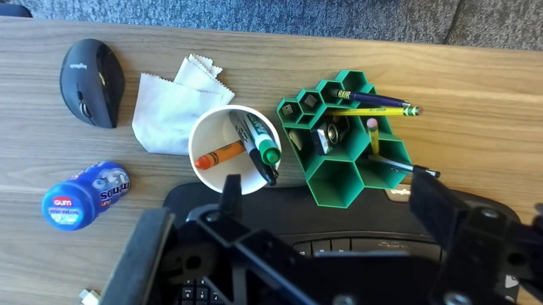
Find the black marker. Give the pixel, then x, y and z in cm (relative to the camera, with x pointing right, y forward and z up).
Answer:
[260, 163], at (-1.0, 30.1, -1.1)

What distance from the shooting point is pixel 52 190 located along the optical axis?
12.93 inches

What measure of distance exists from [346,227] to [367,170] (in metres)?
0.087

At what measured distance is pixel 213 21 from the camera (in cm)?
106.6

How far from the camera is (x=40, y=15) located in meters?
1.066

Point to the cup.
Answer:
[211,131]

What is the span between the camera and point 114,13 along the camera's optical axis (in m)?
1.061

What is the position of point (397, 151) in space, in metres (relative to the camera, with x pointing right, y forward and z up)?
(0.136, 0.332, 0.001)

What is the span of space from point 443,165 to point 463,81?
0.106 metres

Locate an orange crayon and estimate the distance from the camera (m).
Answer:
[221, 155], 0.319 m

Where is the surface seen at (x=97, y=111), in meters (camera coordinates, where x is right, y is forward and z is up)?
(-0.209, 0.376, 0.049)

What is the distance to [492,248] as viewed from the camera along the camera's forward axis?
0.294 feet

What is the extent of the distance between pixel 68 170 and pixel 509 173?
58.4 centimetres

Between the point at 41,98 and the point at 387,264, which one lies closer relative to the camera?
the point at 387,264

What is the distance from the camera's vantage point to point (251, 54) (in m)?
0.379

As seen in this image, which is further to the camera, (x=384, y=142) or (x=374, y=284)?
(x=384, y=142)

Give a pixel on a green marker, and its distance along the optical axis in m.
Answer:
(263,140), 0.303 m

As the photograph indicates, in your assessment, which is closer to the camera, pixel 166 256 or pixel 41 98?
pixel 166 256

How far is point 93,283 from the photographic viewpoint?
0.470 metres

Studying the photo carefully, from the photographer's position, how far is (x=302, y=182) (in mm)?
412

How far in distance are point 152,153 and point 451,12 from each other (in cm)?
109.0
